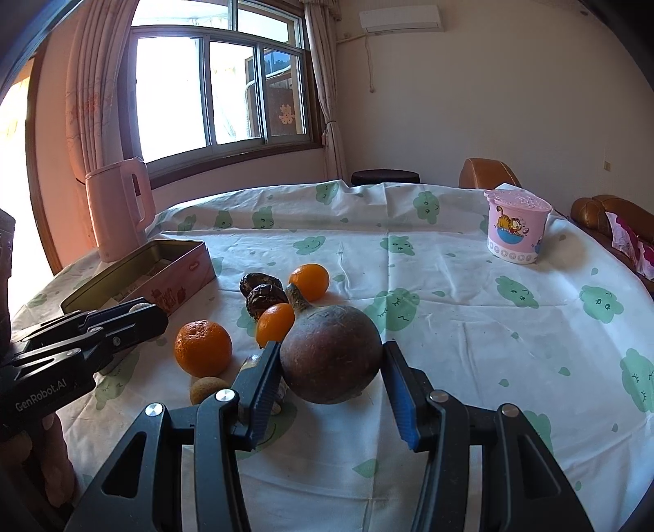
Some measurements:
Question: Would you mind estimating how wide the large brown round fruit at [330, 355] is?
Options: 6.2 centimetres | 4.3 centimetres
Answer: 4.3 centimetres

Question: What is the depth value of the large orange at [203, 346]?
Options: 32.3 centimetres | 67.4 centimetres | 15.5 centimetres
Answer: 15.5 centimetres

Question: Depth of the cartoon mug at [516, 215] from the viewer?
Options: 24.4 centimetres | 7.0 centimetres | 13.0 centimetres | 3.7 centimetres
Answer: 24.4 centimetres

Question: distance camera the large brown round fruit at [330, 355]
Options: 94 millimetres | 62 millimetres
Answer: 94 millimetres

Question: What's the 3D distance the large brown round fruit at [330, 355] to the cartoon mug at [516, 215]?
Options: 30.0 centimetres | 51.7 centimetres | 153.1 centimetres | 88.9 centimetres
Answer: 30.0 centimetres

